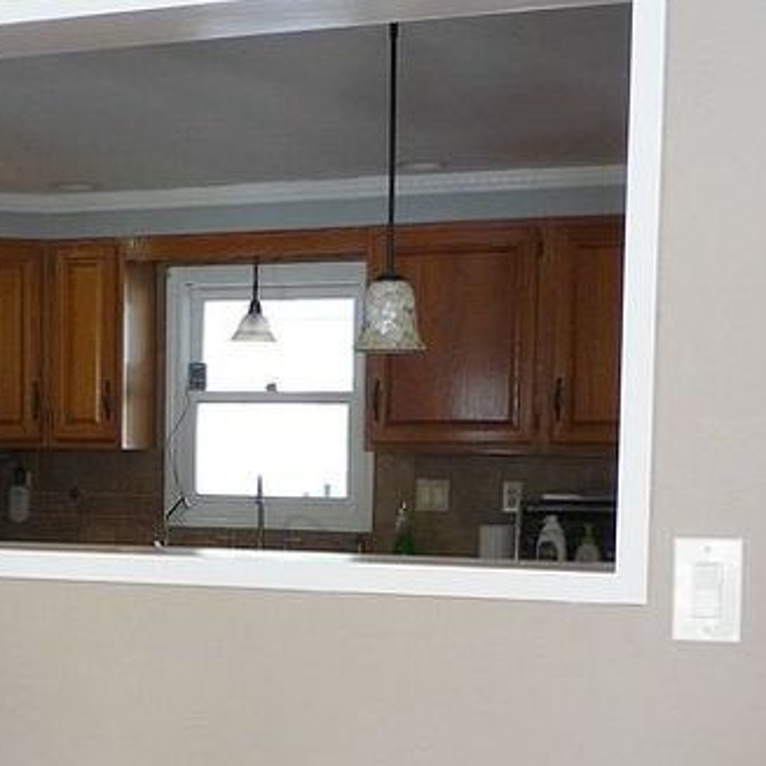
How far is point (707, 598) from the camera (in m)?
2.13
